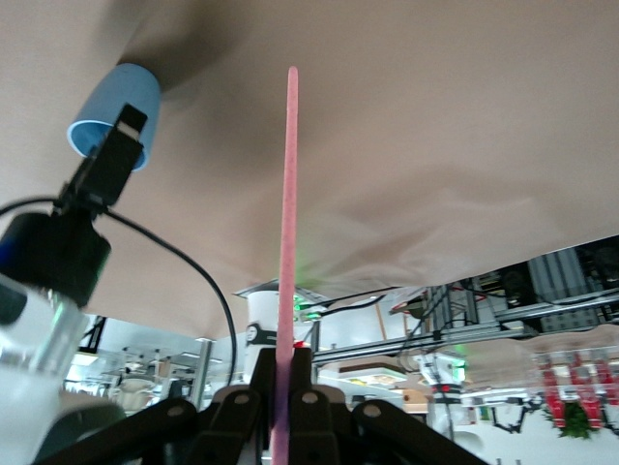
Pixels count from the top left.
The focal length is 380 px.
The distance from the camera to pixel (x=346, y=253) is 81.2 centimetres.
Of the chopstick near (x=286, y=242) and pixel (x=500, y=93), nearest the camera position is the chopstick near (x=286, y=242).
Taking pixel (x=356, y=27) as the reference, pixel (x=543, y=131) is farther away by 10.8 centimetres.
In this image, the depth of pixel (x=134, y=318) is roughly 134.3 centimetres.
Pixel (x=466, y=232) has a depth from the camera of 70.9 centimetres.
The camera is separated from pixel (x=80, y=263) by 27.7 centimetres.
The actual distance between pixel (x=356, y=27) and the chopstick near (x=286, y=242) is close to 29.4 centimetres.
